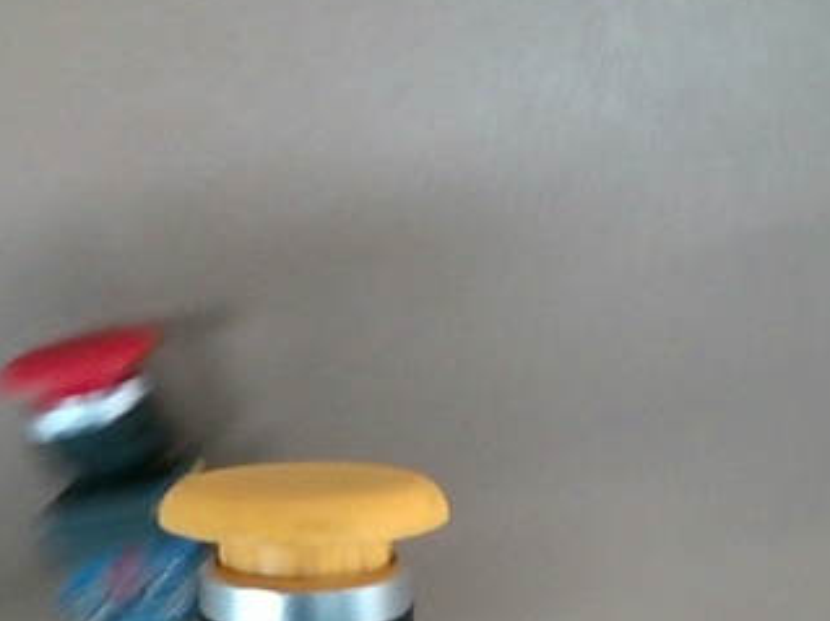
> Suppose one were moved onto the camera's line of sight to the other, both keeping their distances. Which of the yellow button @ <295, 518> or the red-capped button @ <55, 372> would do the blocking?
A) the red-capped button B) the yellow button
B) the yellow button
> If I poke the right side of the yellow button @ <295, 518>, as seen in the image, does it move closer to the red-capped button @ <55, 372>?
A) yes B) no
A) yes
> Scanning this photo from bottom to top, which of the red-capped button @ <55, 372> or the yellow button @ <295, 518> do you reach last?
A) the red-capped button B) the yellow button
A) the red-capped button
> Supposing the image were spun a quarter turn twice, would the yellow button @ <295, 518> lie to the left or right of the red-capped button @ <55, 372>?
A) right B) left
B) left
